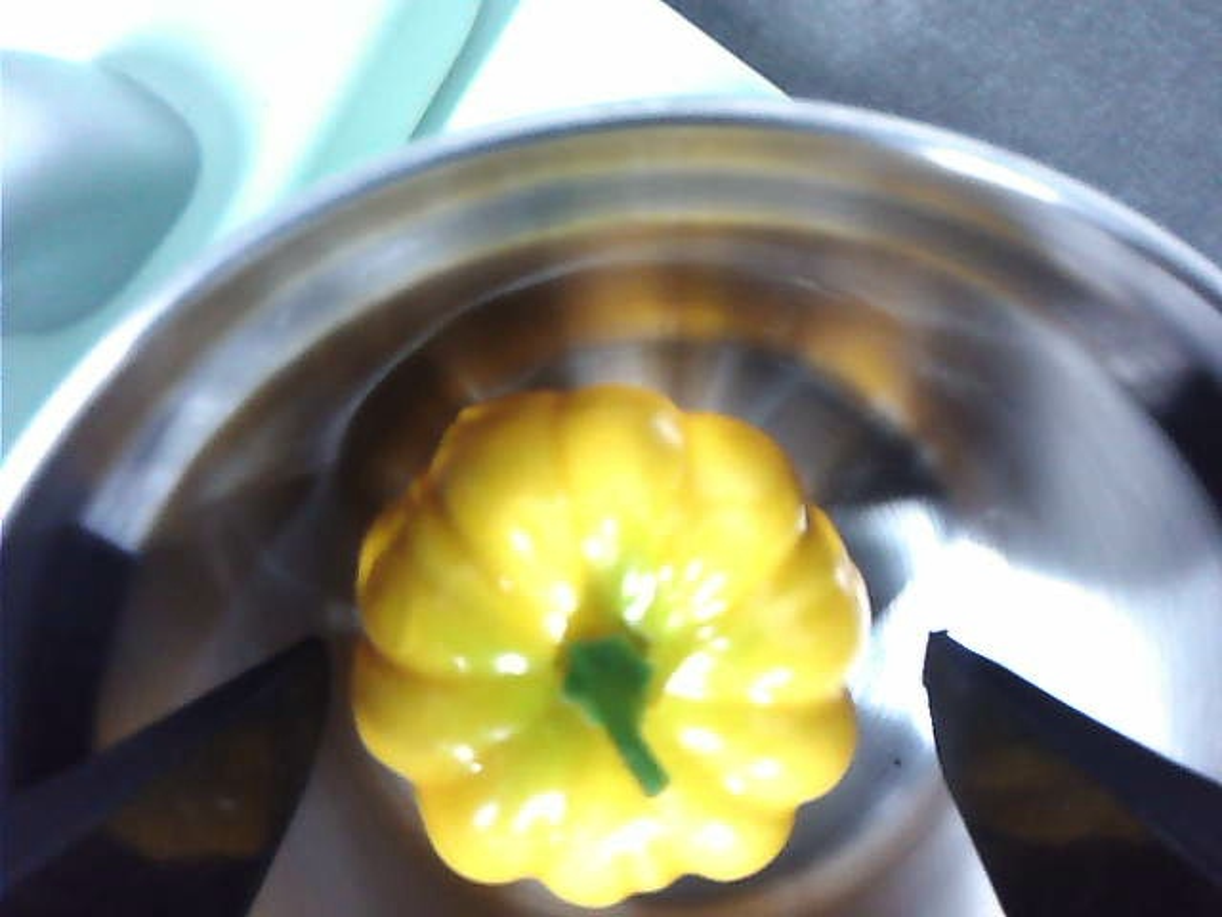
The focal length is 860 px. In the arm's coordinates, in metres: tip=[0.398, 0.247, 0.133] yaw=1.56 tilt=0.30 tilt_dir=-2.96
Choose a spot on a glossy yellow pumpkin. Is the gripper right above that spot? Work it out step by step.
Glossy yellow pumpkin: pixel (608, 744)
Going straight down, the gripper lands at: (633, 662)
Error right in the picture ≈ -0.003 m
Error up in the picture ≈ -0.008 m
Picture right, in the arm's axes = (cos(yaw), sin(yaw)) = (cos(1.56), sin(1.56)) = (0.011, 1.000)
Picture up, in the arm's axes = (-sin(yaw), cos(yaw)) = (-1.000, 0.011)
Move = error right × picture right + error up × picture up = -0.003 × (0.011, 1.000) + (-0.008) × (-1.000, 0.011) = (0.008, -0.003) m
Target = tip + move = (0.398, 0.247) + (0.008, -0.003) = (0.406, 0.244) m
Distance to move = √(0.008² + (-0.003)²) = 0.009 m
Lined up (within 0.02 m)? 0.009 < 0.02, so yes
